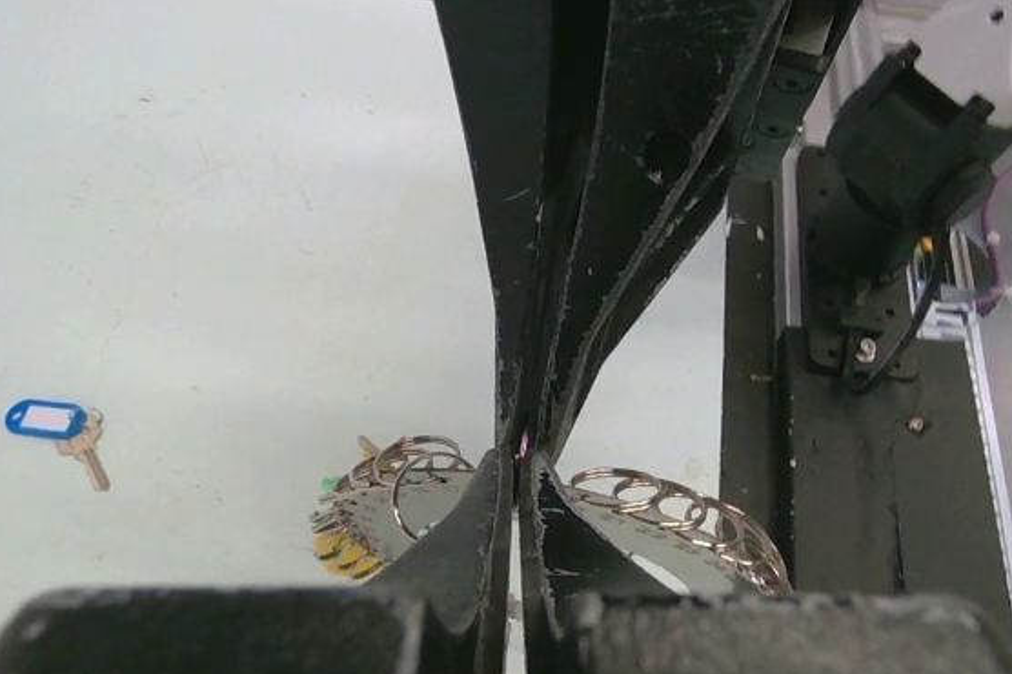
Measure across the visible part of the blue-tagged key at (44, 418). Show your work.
Actual size ≈ 4.9 cm
Edges: (6, 418), (86, 418)
Apparent size = 86 − 6 = 80 px
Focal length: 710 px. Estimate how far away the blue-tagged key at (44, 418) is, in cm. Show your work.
Distance from the camera = focal length × actual size / apparent size = 710 × 4.9 / 80 = 43.5 cm
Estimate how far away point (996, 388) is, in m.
0.456
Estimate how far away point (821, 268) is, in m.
0.484
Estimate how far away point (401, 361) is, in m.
0.452
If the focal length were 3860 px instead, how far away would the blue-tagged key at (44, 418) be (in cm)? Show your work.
Distance from the camera = focal length × actual size / apparent size = 3860 × 4.9 / 80 = 236.4 cm
